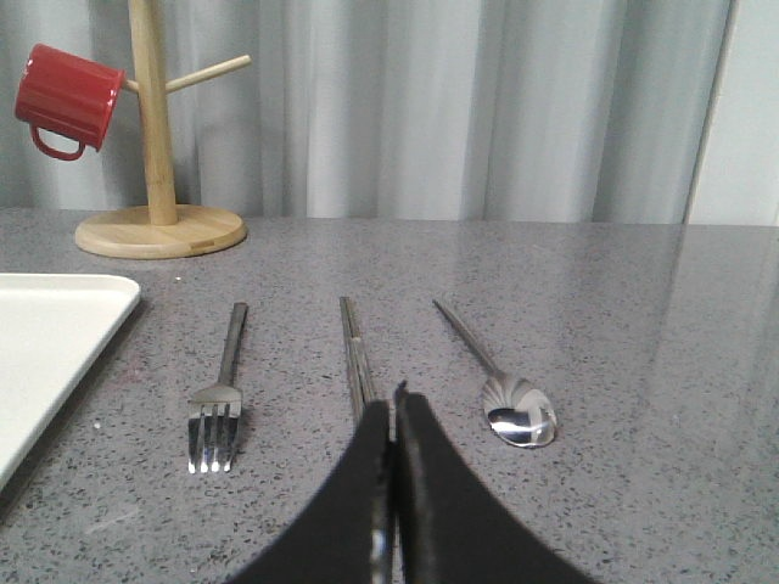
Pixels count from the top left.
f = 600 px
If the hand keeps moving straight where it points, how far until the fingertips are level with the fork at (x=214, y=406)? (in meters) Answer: Around 0.151 meters.
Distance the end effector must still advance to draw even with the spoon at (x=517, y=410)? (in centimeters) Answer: Around 16.6 centimeters.
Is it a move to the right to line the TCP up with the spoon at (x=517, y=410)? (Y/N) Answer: Y.
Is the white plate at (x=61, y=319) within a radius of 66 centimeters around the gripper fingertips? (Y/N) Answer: Y.
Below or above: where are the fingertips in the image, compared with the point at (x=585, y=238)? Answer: Below.
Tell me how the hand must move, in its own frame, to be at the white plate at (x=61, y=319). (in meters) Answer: Left by 0.216 meters / down by 0.093 meters / forward by 0.260 meters.
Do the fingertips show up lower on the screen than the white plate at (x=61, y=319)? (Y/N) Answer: Y.
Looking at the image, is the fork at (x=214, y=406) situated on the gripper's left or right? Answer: Left.
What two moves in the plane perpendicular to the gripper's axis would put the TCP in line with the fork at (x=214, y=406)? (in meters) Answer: Left by 0.086 meters / down by 0.089 meters.
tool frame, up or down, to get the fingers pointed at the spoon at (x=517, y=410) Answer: Down.
